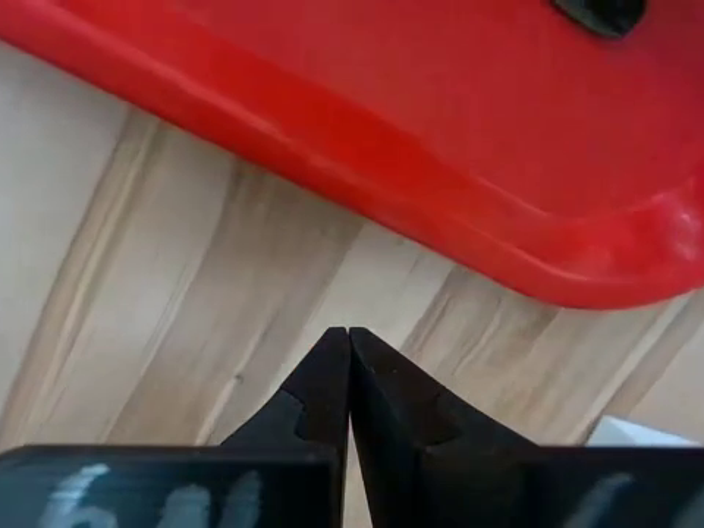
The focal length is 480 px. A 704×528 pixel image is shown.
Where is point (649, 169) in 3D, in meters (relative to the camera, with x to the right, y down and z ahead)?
(0.089, -0.028, 0.151)

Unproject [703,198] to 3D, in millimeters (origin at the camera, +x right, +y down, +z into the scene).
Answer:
(105, -19, 151)

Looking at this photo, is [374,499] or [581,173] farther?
[581,173]

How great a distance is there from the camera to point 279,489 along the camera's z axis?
0.114 feet

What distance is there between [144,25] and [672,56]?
14.0 centimetres

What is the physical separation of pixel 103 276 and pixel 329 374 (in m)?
0.07

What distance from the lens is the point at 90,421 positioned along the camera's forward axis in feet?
0.43

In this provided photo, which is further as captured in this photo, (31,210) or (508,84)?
(508,84)

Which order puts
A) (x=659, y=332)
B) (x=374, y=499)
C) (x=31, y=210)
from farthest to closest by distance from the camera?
(x=659, y=332)
(x=31, y=210)
(x=374, y=499)

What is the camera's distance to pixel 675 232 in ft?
0.49

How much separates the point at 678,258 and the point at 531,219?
0.142ft

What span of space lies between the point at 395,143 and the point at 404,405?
0.251ft

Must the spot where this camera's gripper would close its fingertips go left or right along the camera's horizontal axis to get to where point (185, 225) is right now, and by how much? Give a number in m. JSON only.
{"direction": "left", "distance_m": 0.043}

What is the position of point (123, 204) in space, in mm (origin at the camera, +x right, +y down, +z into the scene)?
(-57, -15, 113)

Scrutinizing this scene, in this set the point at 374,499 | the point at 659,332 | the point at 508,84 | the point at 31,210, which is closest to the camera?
the point at 374,499

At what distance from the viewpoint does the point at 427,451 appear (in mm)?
59

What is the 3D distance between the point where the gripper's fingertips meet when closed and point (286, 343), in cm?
3.5

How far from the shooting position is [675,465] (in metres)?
0.04

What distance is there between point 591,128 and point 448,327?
7.1 cm

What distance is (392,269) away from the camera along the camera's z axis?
139mm

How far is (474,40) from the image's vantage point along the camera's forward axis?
0.12 meters

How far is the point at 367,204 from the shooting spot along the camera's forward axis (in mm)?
112

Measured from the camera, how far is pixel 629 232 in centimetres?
15.1

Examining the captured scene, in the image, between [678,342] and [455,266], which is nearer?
[455,266]

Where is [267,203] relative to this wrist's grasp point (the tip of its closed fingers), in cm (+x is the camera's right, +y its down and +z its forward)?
(-2.2, -3.6, 1.3)

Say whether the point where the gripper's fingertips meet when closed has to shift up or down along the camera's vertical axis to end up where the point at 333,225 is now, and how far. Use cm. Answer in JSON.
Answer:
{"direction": "up", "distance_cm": 3.1}

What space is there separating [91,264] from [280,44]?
0.07 meters
